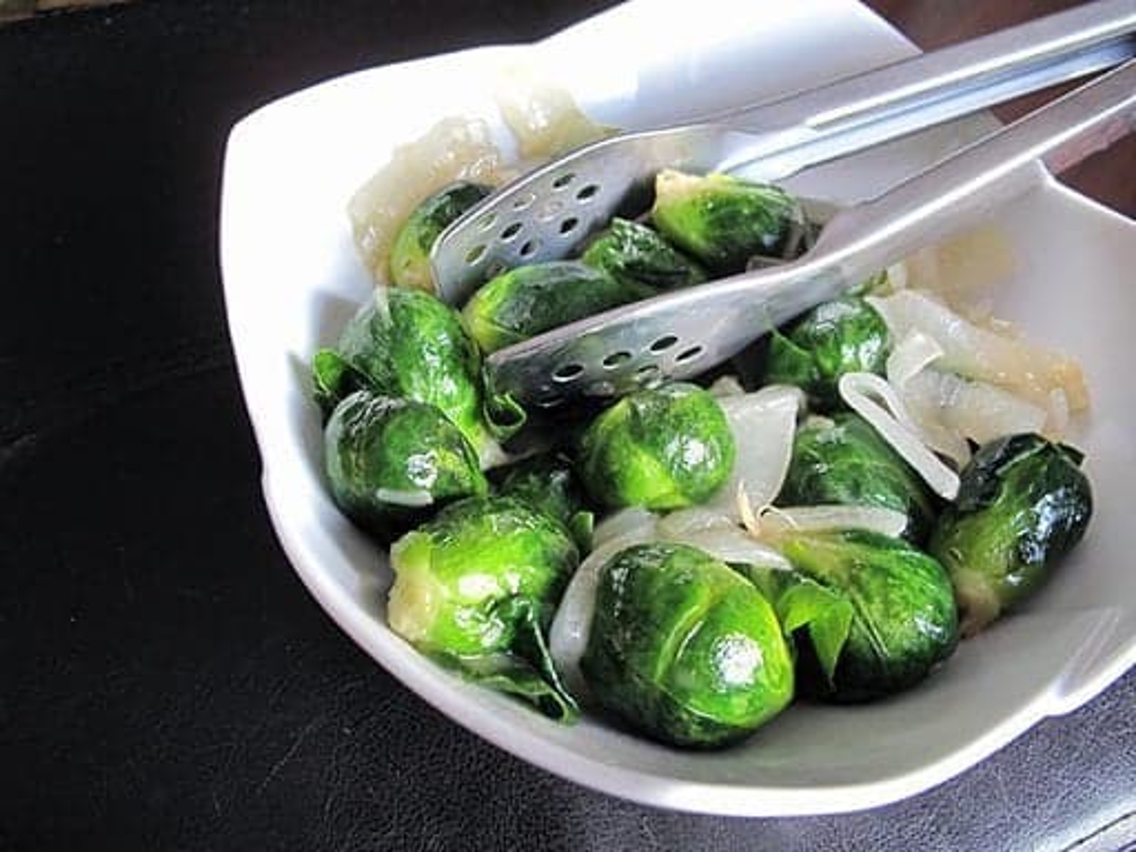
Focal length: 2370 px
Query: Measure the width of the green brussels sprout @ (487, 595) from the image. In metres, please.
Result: I'd put it at 0.034 m.
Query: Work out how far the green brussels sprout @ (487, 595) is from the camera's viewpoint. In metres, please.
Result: It's roughly 0.412 m from the lens.
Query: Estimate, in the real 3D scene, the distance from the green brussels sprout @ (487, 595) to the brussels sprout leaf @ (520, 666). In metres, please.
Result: About 0.014 m.
